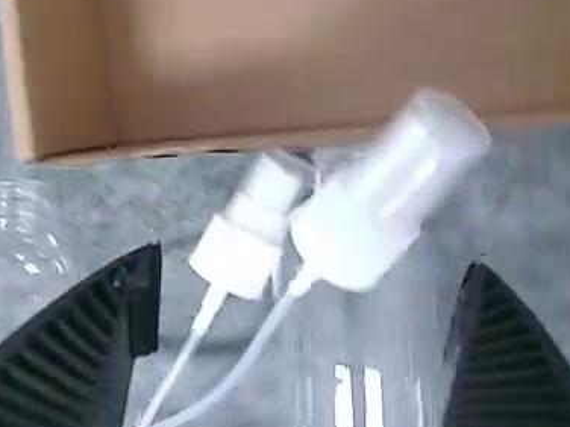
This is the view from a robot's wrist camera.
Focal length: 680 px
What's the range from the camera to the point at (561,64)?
192 mm
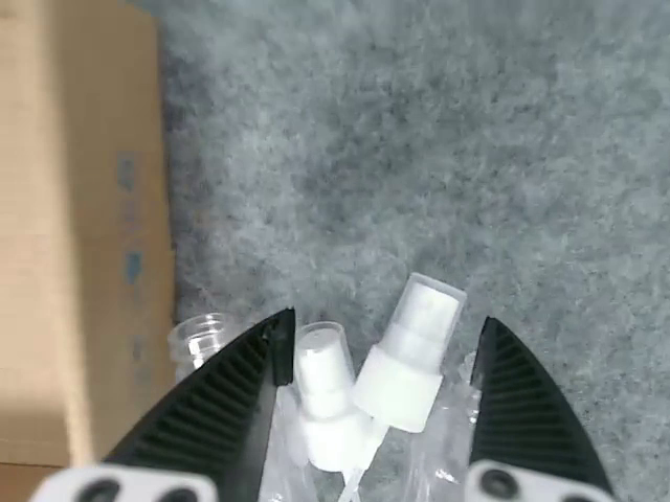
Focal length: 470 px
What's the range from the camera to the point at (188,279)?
160 mm
